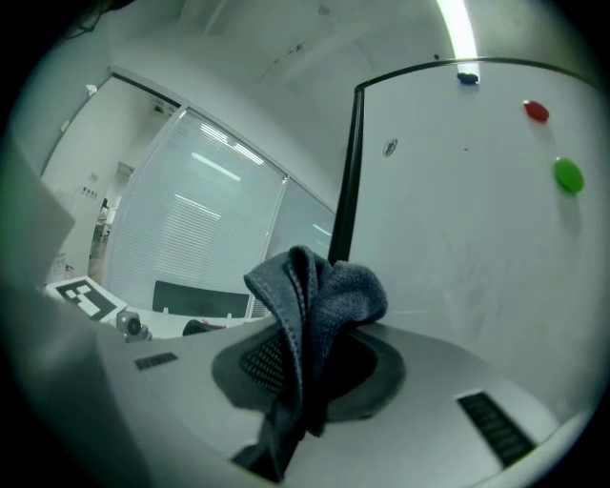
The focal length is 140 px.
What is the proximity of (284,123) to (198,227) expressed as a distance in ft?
5.153

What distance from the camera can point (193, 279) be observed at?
958 millimetres

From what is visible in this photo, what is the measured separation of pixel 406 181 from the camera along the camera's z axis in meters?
0.101

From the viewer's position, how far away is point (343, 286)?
0.261ft

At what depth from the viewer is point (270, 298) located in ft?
0.249

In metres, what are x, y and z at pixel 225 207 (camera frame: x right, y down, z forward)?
(-0.747, -0.329, 1.139)

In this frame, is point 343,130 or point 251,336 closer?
point 251,336

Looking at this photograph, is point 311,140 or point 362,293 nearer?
point 362,293

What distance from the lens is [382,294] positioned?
7.8 cm

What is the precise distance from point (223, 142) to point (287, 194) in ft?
2.849

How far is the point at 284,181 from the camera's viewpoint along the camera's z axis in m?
1.585

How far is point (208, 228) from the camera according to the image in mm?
1045

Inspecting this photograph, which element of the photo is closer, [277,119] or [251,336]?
[251,336]

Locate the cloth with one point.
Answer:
(315,296)

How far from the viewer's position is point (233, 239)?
1210 mm

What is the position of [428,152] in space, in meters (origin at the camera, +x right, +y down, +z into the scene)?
(0.103, -0.081, 0.091)

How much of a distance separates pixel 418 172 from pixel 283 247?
5.217 feet

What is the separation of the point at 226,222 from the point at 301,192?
3.350 feet
